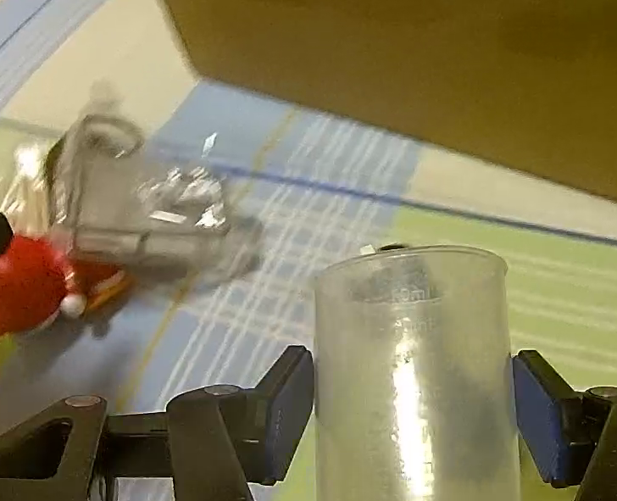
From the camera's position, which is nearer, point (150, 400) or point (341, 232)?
point (150, 400)

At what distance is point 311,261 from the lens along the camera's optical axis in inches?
10.48

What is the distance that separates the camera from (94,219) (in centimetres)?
25.8

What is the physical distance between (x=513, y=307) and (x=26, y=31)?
42.2 cm

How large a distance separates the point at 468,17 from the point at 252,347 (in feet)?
0.49

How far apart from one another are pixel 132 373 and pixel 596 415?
202 mm

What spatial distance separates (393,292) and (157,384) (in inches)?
5.70

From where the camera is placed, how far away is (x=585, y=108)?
0.700 ft

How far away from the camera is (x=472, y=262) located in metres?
0.14

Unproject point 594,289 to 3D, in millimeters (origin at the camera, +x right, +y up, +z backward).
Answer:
(109, -16, -227)

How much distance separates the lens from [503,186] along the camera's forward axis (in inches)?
10.42

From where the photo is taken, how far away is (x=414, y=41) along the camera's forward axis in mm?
237

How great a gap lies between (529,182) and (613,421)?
0.643ft

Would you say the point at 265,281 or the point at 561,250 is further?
the point at 265,281

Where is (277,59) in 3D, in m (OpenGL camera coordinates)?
(-0.017, 0.091, -0.298)

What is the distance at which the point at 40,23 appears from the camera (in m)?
0.45

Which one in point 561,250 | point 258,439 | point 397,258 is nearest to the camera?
point 258,439

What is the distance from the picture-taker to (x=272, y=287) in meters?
0.26

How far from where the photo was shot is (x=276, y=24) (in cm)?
27.7

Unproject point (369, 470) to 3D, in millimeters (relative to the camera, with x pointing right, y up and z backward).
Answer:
(11, -44, -122)

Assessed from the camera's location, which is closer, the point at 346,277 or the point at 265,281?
the point at 346,277

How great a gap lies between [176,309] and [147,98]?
0.15 meters

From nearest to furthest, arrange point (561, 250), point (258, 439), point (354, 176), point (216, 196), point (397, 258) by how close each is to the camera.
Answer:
point (258, 439) < point (397, 258) < point (561, 250) < point (216, 196) < point (354, 176)
